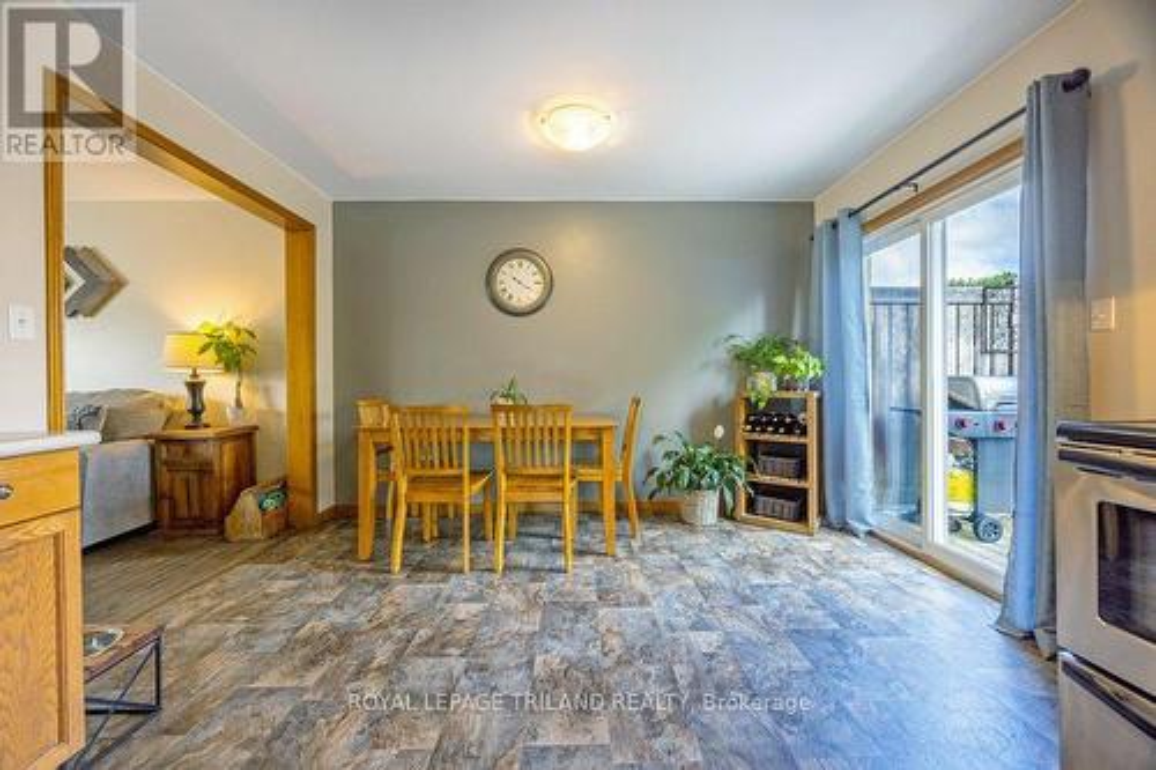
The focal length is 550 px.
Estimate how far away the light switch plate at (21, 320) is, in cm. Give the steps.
Edge pixels: (21, 304), (21, 340)
Real span ≈ 12.0 cm
Apparent span = 340 − 304 = 36 px
Depth = focal length × real span ÷ apparent span = 550 × 12.0 ÷ 36 = 183.3 cm
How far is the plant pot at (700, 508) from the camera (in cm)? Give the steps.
Edge pixels: (680, 508), (719, 508)
Real span ≈ 27.8 cm
Apparent span = 719 − 680 = 39 px
Depth = focal length × real span ÷ apparent span = 550 × 27.8 ÷ 39 = 392.1 cm
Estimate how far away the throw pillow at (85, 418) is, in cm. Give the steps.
Edge pixels: (68, 418), (105, 418)
Real span ≈ 26.1 cm
Apparent span = 105 − 68 = 37 px
Depth = focal length × real span ÷ apparent span = 550 × 26.1 ÷ 37 = 388.0 cm
